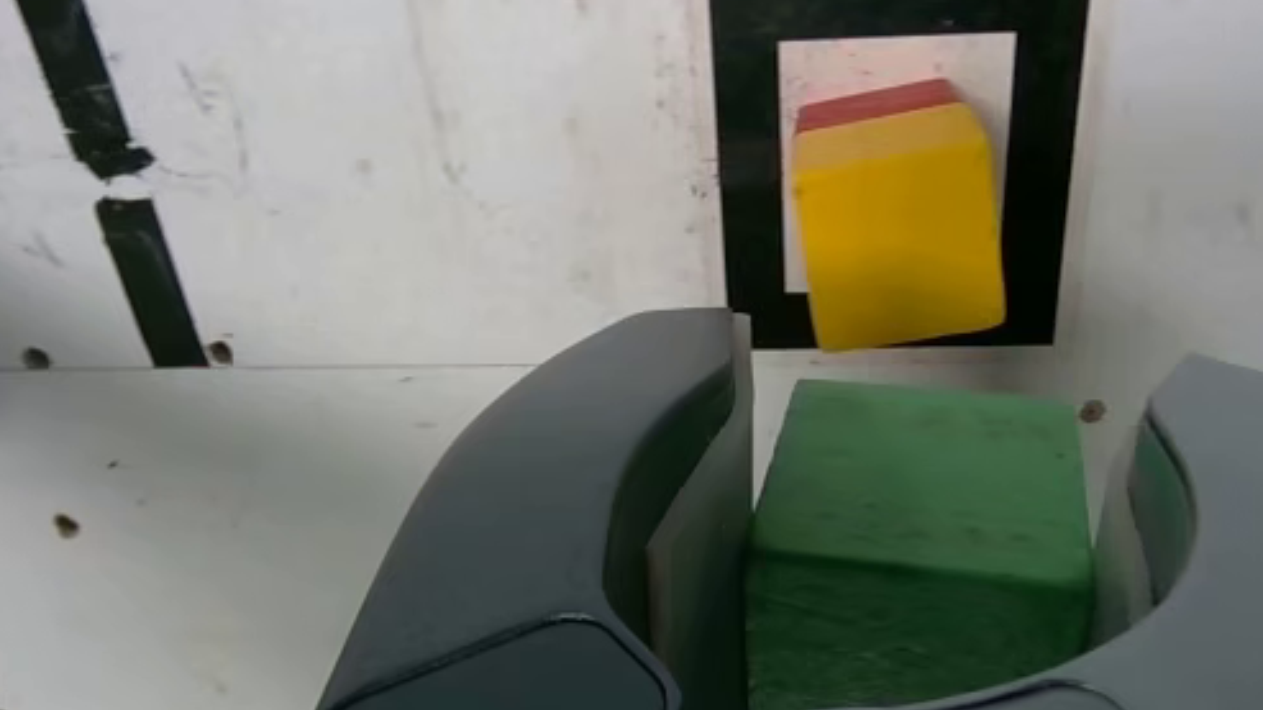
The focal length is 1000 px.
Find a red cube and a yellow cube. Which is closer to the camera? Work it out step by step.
Red cube: pixel (874, 101), depth: about 25.5 cm
Yellow cube: pixel (903, 229), depth: about 22.7 cm
Compare the depths: 22.7 < 25.5
Closer to the camera: yellow cube
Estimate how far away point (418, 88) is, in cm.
27.7
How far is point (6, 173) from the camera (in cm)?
29.9
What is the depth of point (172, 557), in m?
0.37
